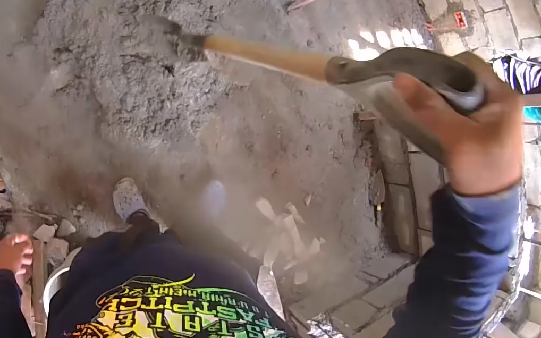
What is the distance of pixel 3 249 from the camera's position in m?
0.448

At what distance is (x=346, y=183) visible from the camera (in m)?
1.713

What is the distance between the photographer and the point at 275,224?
152.1cm

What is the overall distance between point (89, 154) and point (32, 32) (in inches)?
24.10

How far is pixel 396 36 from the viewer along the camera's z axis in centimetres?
185.3

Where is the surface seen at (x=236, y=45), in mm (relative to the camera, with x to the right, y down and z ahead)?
(-46, -205, 518)

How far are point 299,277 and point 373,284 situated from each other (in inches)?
15.34

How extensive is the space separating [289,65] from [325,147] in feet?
3.836

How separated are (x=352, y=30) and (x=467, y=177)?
69.74 inches

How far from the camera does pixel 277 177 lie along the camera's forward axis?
1.550 m

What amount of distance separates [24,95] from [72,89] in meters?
0.228

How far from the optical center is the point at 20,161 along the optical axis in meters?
1.067

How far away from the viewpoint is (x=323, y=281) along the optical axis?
163.5cm

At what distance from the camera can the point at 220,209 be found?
1.428 meters

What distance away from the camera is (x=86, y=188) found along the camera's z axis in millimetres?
1211

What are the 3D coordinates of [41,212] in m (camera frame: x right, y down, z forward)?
(-0.939, 0.164, 1.103)

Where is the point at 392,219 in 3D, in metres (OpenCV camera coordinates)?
(0.728, 0.263, 1.810)
